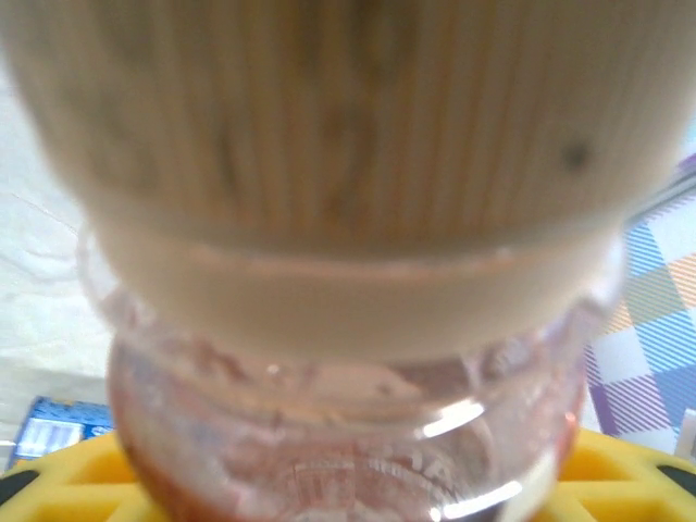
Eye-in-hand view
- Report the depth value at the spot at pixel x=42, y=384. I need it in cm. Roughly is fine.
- The camera is 37cm from the spot at pixel x=42, y=384.
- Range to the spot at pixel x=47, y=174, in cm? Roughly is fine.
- That's 45cm.
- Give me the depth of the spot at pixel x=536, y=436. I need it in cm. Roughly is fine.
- Roughly 7cm.
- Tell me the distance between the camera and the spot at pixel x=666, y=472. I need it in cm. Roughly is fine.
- Close to 6cm.
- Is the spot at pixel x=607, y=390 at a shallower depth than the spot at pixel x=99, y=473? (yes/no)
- No
